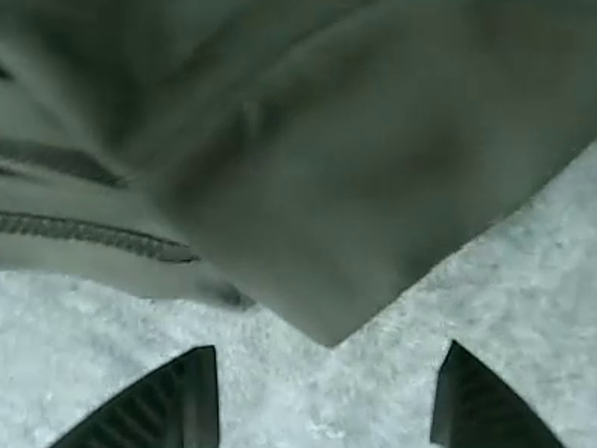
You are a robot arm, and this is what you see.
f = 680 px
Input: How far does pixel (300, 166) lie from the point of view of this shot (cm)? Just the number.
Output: 13.8
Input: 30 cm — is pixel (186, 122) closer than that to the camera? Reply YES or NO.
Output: YES
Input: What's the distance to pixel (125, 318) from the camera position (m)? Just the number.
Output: 0.164
